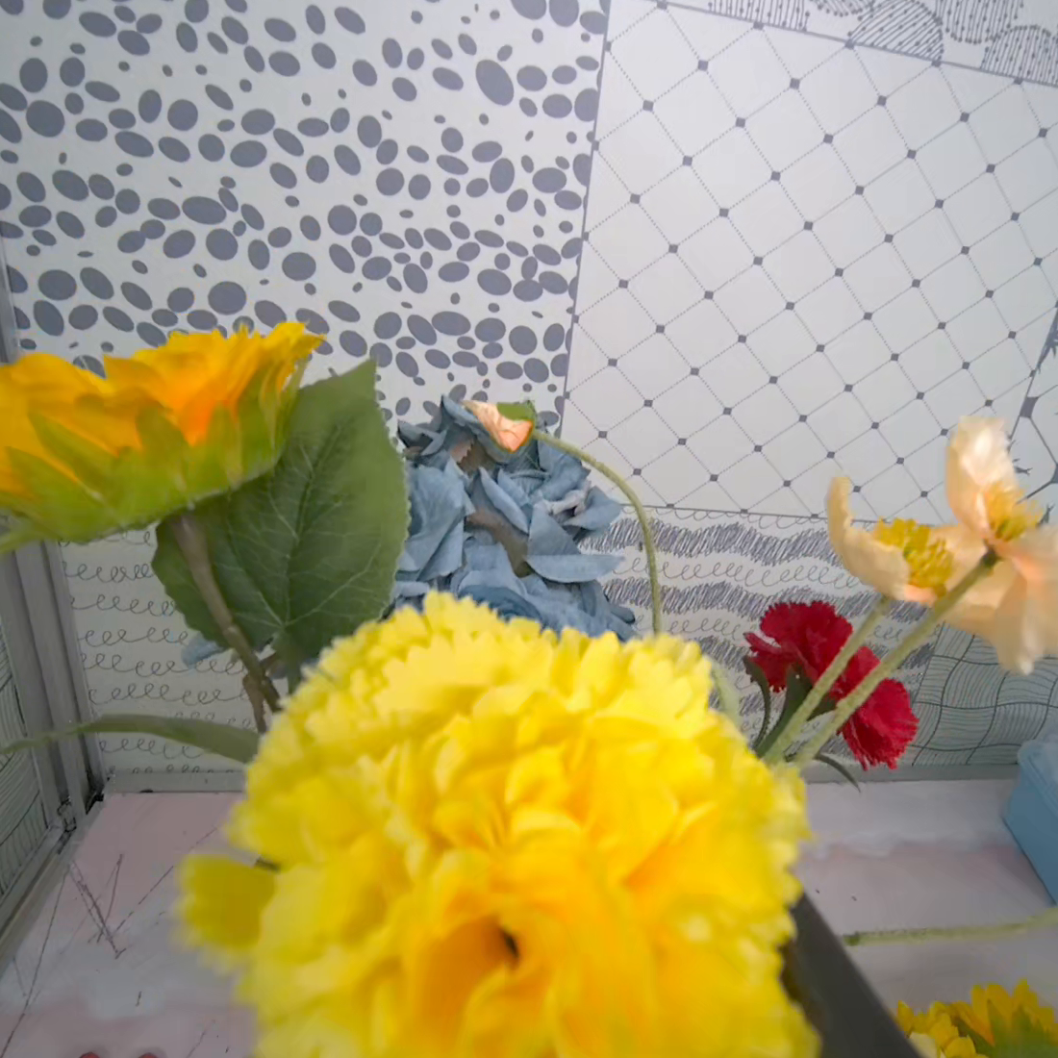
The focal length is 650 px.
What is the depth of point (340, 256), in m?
0.451
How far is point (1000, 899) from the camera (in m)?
0.570
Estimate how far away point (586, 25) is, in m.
0.423
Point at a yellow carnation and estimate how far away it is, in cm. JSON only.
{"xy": [439, 921], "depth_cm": 6.4}
